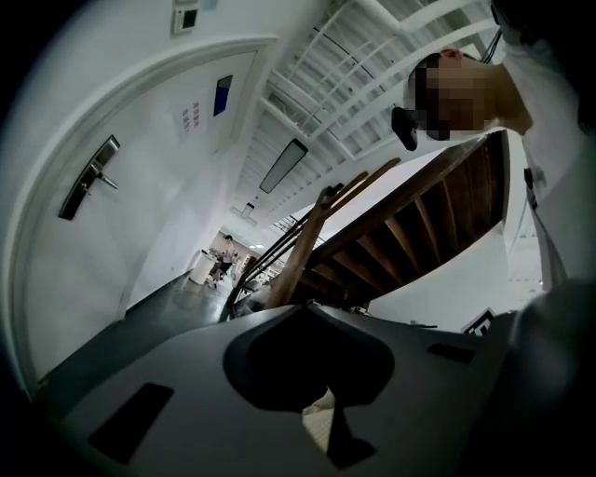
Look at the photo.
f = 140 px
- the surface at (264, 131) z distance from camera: 1.57 m
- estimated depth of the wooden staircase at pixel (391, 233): 1.06 m
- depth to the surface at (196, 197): 1.36 m
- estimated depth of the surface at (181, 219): 1.26 m
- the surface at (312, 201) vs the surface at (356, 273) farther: The surface at (312, 201)
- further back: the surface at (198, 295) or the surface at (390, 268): The surface at (198, 295)
